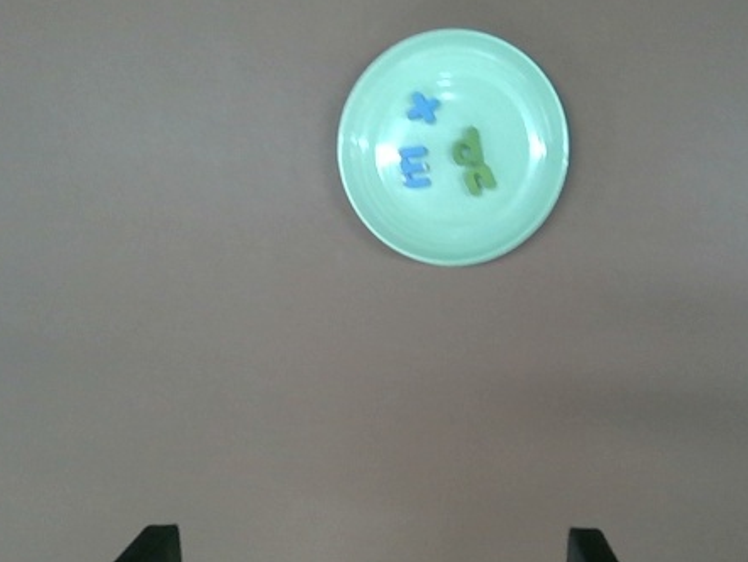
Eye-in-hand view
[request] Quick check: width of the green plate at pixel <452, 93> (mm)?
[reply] Something like 200 mm.
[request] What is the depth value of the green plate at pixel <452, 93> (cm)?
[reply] Roughly 58.5 cm from the viewpoint.
